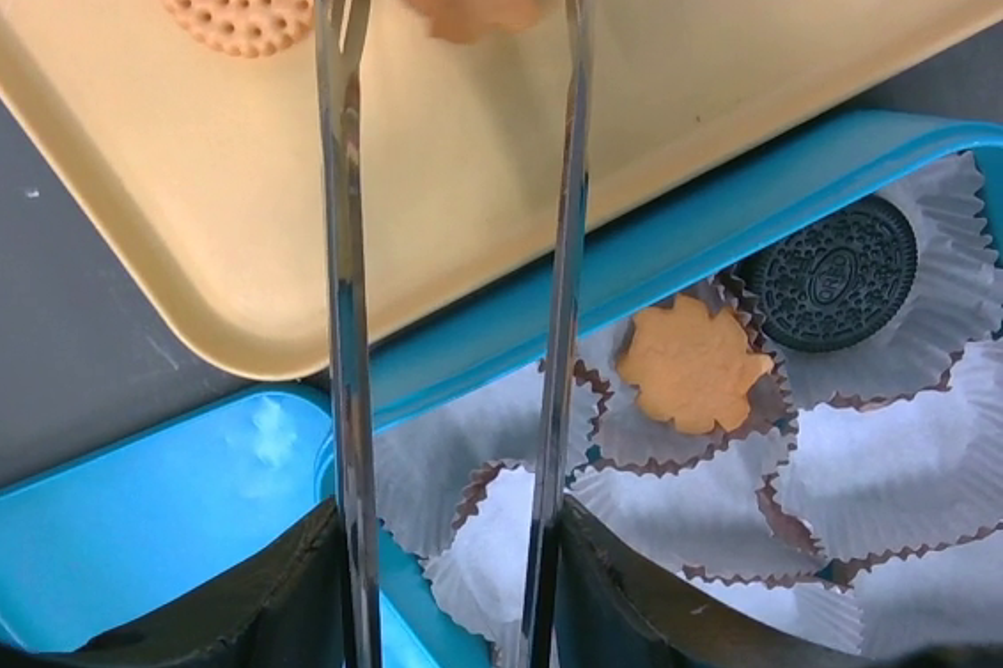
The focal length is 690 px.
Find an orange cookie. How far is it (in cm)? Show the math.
Pixel: (241, 25)
Opposite edges: (183, 26), (311, 26)
Apparent span = 311 - 183 = 128 px
Physical span ≈ 3.4 cm
Depth = focal length * physical span / apparent span = 690 * 3.4 / 128 = 18.3 cm
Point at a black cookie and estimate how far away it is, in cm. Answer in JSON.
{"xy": [831, 282], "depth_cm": 19.4}
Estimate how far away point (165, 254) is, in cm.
21.3
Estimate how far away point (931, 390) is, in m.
0.205
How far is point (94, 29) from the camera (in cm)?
18.7
